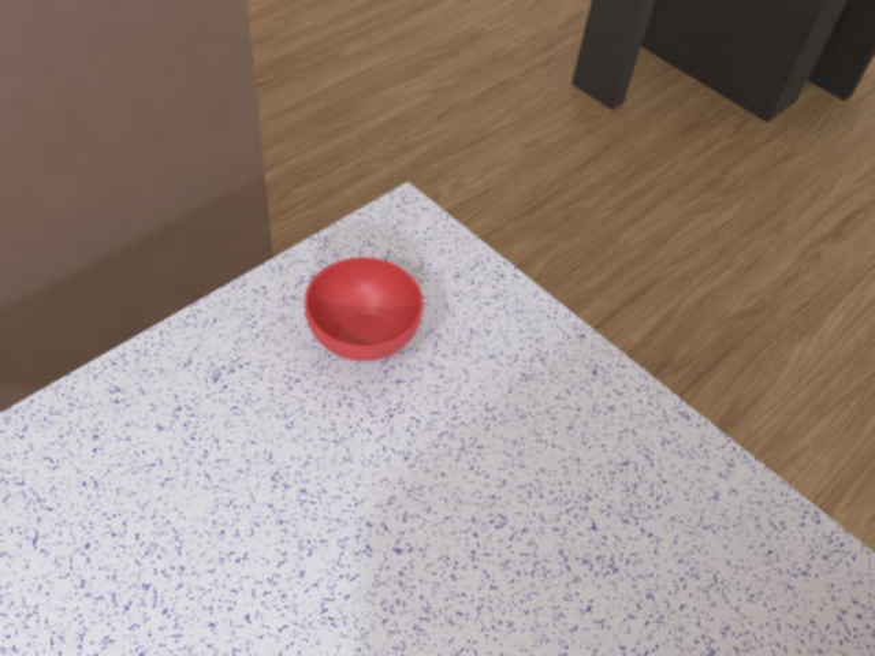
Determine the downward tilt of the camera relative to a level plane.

Around 51 deg.

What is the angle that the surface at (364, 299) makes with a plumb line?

Around 52 deg.

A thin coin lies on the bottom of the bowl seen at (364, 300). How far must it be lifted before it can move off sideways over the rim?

Around 5.4 cm.

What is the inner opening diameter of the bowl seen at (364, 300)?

Around 11.9 cm.

